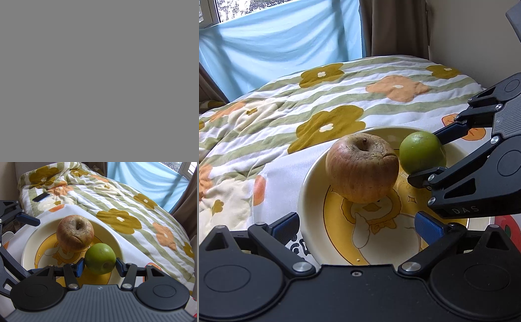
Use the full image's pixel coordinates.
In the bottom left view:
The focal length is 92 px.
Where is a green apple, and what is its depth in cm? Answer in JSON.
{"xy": [100, 258], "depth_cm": 11.7}
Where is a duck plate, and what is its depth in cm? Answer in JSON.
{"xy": [29, 240], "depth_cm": 14.7}
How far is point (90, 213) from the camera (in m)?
0.583
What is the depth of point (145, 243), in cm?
49.5
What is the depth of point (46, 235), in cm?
18.5
